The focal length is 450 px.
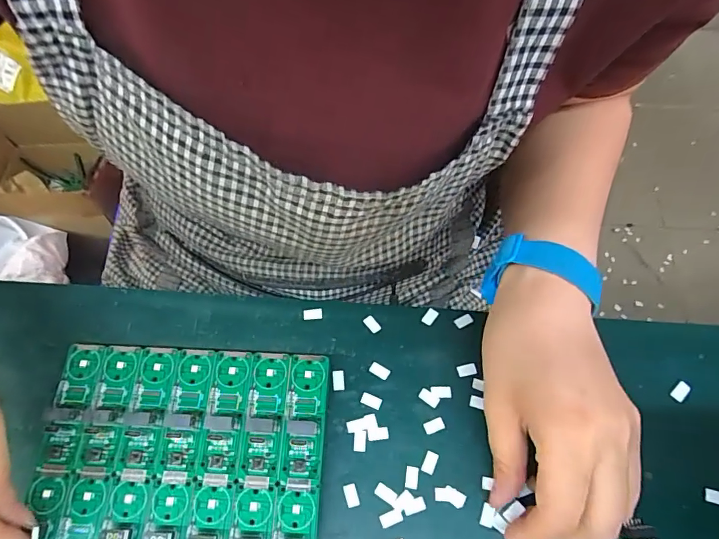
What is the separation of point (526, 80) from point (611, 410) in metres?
0.15

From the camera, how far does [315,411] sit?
0.789 ft

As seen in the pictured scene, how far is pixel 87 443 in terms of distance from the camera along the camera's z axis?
0.753 ft

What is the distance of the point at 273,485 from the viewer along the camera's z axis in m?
0.22

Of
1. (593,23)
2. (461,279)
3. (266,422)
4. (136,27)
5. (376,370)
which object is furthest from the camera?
(461,279)

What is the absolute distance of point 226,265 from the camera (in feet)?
1.14

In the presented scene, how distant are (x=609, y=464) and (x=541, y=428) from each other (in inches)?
1.14

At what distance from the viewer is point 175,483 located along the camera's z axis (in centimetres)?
22.2

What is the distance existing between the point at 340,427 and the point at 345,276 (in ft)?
0.42

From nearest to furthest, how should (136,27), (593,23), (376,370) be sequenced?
(136,27) < (593,23) < (376,370)

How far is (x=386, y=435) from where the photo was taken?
249 mm

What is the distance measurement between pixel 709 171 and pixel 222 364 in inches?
55.78

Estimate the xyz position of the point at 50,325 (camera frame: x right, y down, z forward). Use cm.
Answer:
(-19.9, 3.7, 27.8)

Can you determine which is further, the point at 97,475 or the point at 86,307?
the point at 86,307

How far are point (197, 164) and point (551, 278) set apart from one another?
18.6 cm

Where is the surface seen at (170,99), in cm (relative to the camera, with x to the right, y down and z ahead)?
(-8.0, -7.1, 19.3)

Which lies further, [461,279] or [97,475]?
[461,279]

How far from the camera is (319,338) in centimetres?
27.4

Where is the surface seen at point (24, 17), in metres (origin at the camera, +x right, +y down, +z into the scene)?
(-0.135, -0.100, 0.183)

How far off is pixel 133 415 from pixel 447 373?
0.18m

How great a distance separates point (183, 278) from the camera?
1.339 ft

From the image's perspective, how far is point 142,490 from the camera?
22.0 cm

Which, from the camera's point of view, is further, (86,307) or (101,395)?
(86,307)
